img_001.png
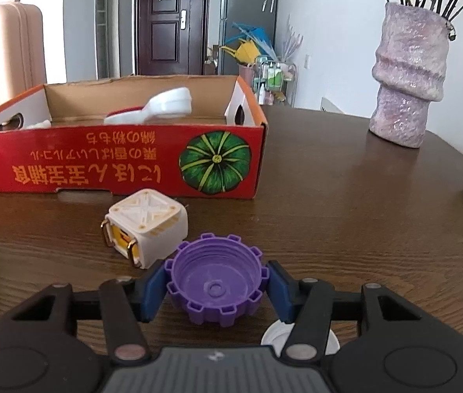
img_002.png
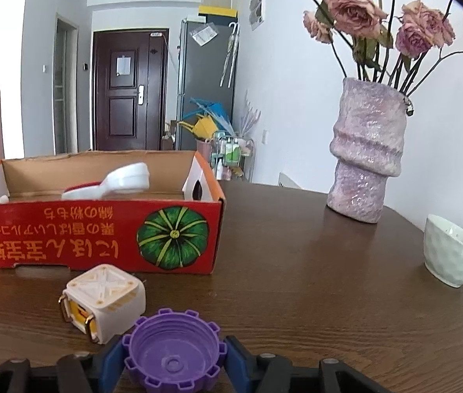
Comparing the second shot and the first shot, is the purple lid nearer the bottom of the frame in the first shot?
no
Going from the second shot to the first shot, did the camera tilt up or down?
down
